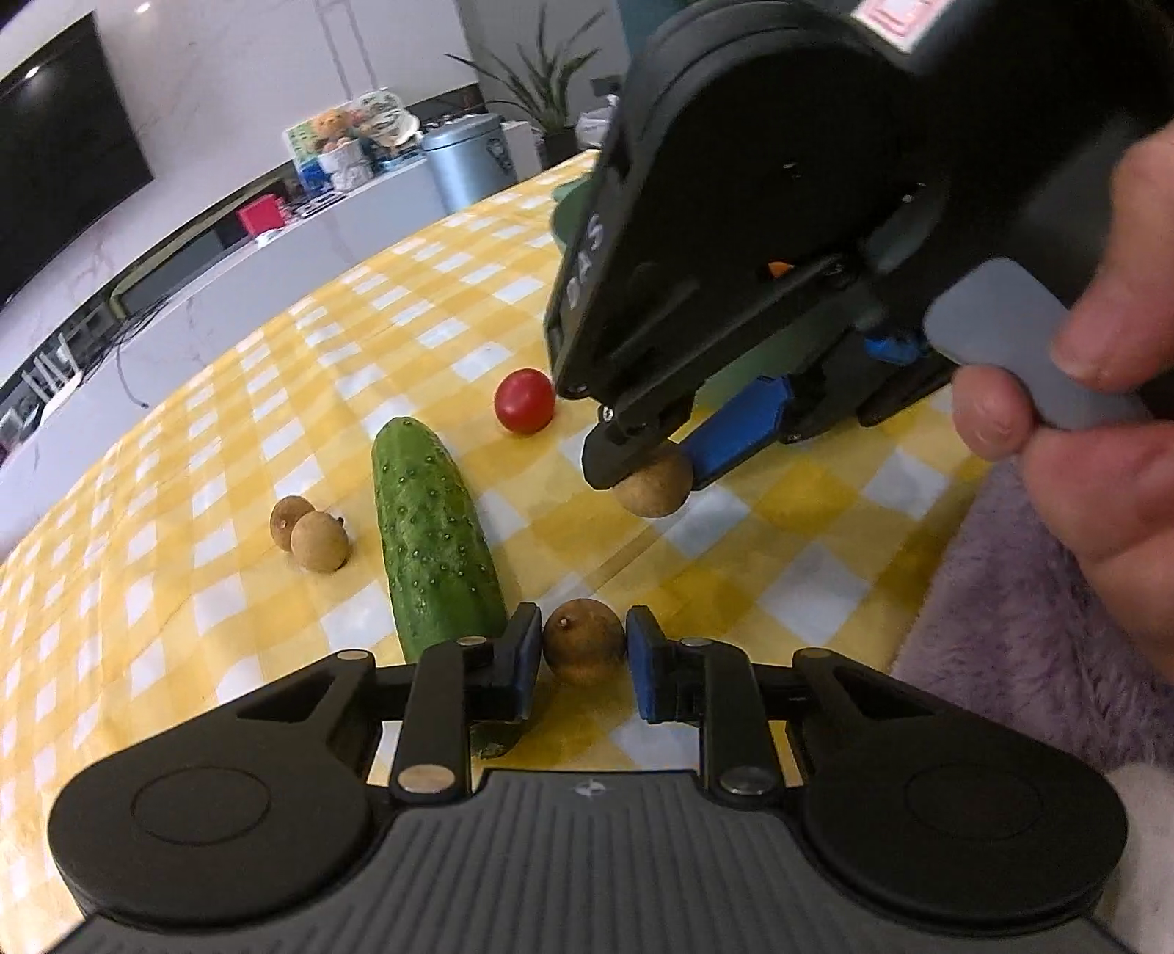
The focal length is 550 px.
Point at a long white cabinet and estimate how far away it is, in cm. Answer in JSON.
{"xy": [352, 219], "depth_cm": 137.7}
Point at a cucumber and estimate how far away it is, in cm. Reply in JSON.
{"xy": [434, 529], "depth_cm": 17.0}
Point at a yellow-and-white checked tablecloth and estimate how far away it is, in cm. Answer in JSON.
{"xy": [771, 543], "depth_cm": 17.9}
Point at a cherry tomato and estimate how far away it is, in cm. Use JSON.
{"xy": [523, 400], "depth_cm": 23.5}
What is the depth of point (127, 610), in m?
0.225
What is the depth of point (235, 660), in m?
0.187
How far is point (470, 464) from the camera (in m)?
0.238
